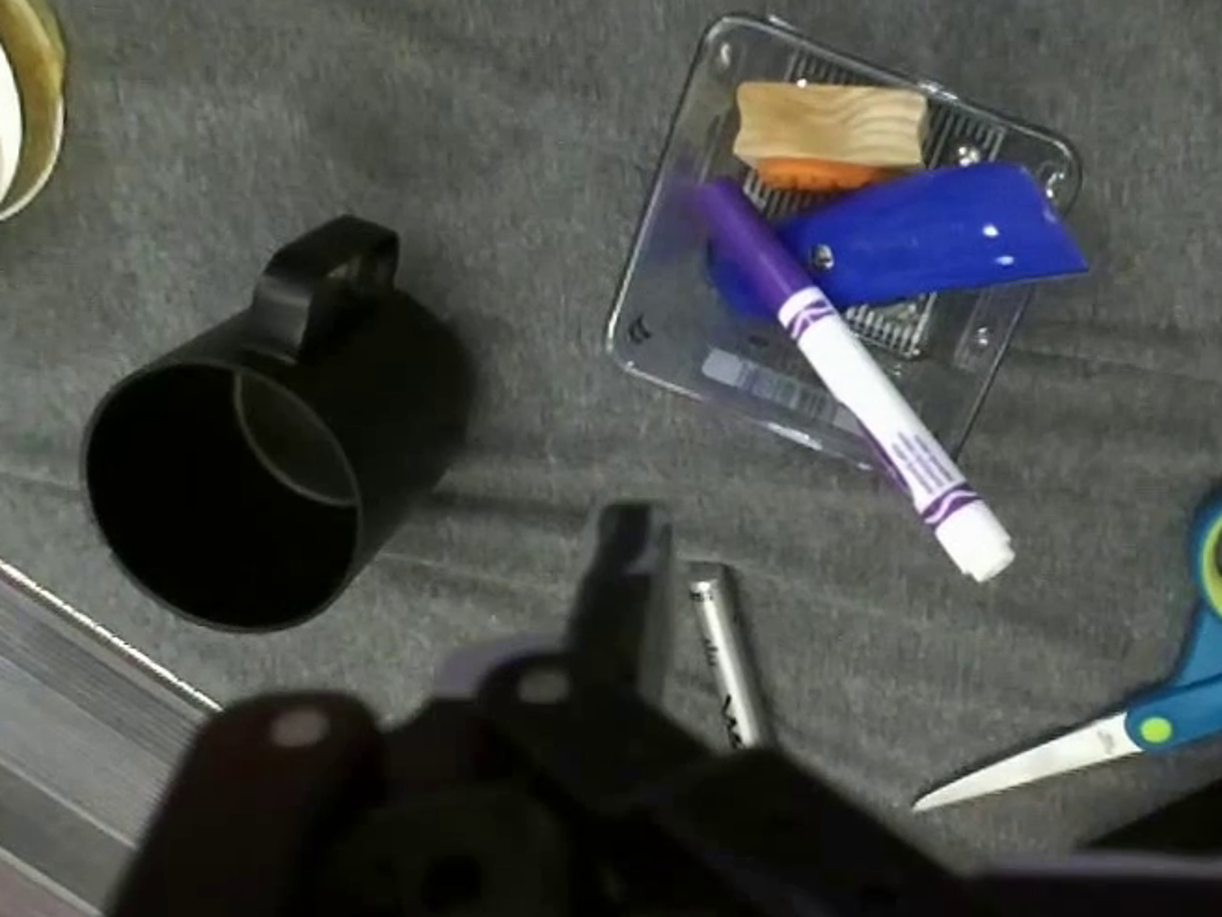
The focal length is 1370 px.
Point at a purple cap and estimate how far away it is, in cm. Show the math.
Position in the image: (757, 254)
Opposite edges: (702, 183), (789, 296)
Size in the image = sqrt((789 - 702)^2 + (296 - 183)^2) = 143 px
True size: about 4.1 cm
Distance from the camera = focal length * true size / size in the image = 1370 * 4.1 / 143 = 39.3 cm
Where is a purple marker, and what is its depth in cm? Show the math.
Position in the image: (964, 524)
Opposite edges: (704, 185), (999, 571)
Size in the image = sqrt((999 - 704)^2 + (571 - 185)^2) = 486 px
True size: about 13.4 cm
Distance from the camera = focal length * true size / size in the image = 1370 * 13.4 / 486 = 37.8 cm
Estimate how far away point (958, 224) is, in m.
0.358
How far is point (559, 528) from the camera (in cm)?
48.2
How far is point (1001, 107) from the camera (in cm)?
41.0
